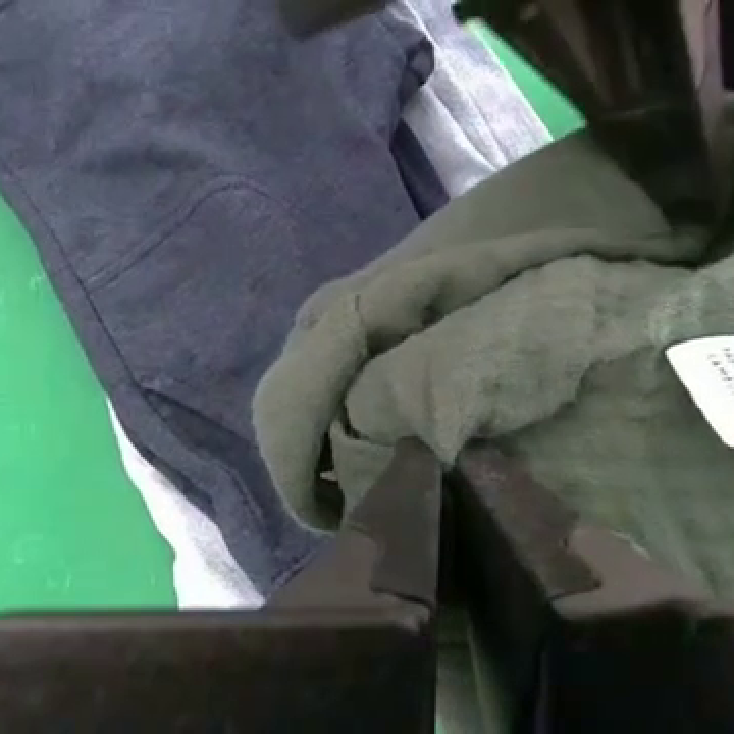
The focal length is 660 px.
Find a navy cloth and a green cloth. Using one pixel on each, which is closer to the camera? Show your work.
Navy cloth: pixel (213, 172), depth ≈ 27.9 cm
Green cloth: pixel (494, 337), depth ≈ 11.1 cm
Depths: 11.1 < 27.9
Answer: green cloth
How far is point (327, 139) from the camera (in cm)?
28.3
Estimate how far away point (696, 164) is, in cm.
14.6
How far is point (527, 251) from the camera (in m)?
0.130
